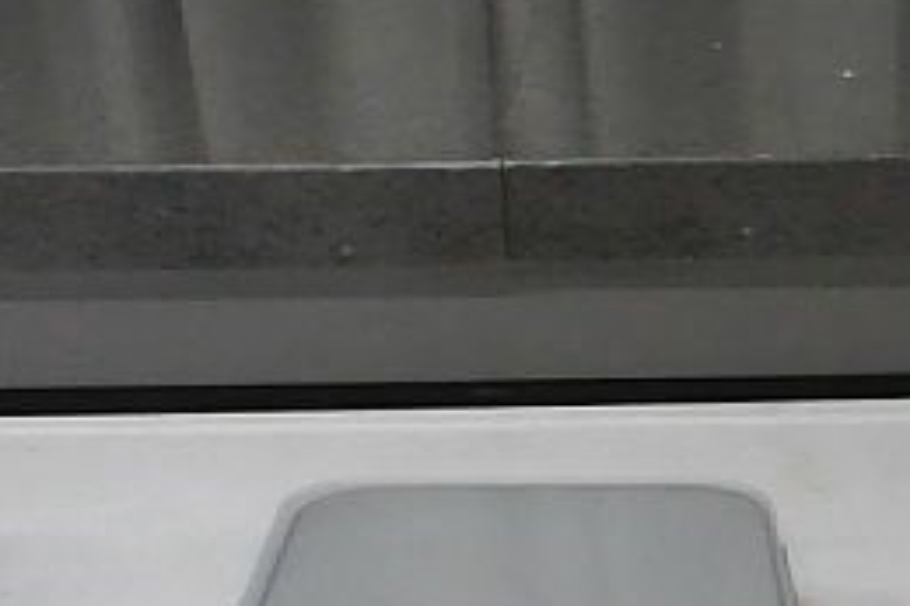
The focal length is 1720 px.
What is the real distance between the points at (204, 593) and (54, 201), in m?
0.19
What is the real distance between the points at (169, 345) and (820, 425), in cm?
25.1
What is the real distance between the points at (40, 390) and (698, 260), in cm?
26.0
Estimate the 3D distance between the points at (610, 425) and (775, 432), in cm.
6.2
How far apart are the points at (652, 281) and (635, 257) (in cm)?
1.7
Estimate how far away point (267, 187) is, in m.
0.62
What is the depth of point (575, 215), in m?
0.63
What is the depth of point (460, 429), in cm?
64.6
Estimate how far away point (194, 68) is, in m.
1.25
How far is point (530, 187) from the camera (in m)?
0.63
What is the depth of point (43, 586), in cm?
53.1
